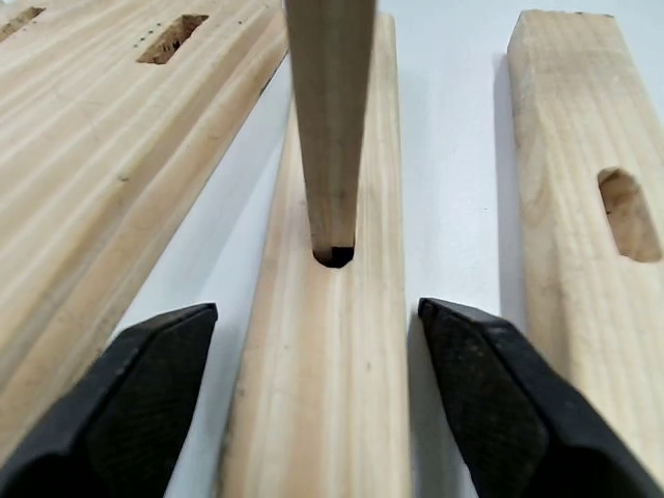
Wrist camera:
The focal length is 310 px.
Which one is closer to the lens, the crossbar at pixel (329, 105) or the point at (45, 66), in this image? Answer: crossbar at pixel (329, 105)
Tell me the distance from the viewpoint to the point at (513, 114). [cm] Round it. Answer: 14
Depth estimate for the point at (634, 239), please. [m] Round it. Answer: 0.10
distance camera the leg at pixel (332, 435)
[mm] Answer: 68
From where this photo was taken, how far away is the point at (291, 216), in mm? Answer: 96
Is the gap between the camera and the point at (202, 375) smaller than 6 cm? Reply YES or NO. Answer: NO
